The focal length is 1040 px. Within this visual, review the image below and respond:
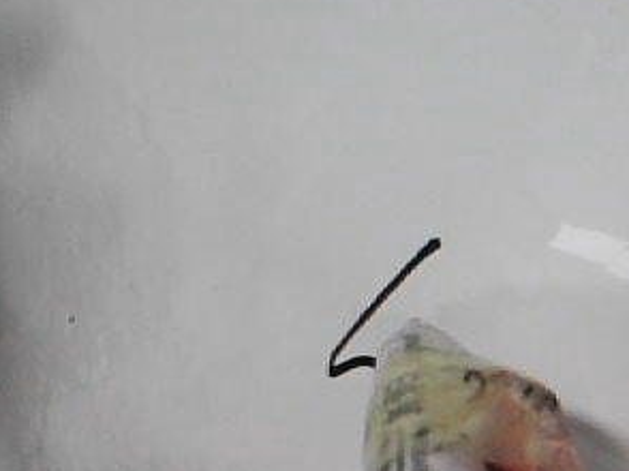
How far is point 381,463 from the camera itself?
0.385ft

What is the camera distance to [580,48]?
18.4cm

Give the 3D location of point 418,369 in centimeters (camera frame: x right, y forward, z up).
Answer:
(1.4, 14.3, -1.8)

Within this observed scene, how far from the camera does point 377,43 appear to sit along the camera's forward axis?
228 mm

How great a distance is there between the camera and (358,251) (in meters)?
0.23

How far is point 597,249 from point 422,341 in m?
0.04

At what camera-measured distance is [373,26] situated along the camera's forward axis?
0.23 meters

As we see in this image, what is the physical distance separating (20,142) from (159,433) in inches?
5.15

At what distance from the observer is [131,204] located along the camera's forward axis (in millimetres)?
312

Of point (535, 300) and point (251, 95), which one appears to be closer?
point (535, 300)

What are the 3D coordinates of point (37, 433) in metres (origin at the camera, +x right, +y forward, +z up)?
(-0.090, 0.356, -0.065)

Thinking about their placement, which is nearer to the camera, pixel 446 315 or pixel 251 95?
pixel 446 315

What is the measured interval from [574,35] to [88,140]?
18.8 cm

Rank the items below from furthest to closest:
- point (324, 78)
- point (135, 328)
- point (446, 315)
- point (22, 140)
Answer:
point (22, 140) > point (135, 328) > point (324, 78) > point (446, 315)

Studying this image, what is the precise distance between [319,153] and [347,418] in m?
0.06

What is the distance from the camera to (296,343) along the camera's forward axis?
246 mm

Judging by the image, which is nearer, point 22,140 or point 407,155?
point 407,155

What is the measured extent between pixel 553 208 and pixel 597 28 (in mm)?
32

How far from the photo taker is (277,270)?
0.25 meters

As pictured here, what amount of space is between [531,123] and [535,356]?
43 mm

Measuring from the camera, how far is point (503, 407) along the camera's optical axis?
0.425 ft

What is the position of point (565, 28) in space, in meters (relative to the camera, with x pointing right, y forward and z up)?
(0.045, 0.187, 0.037)

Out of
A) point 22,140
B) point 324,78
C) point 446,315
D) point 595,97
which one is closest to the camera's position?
point 595,97
